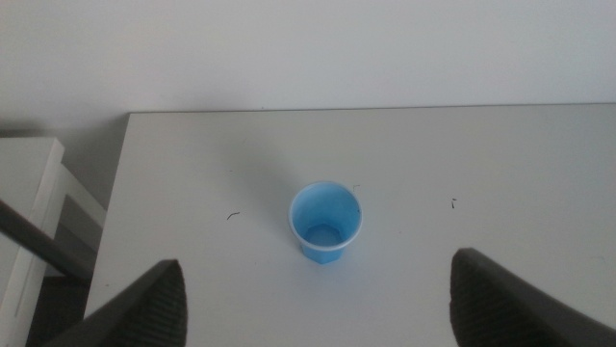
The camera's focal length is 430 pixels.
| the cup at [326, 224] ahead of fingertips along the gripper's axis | 33.0 cm |
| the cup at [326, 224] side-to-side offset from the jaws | 1.7 cm right |
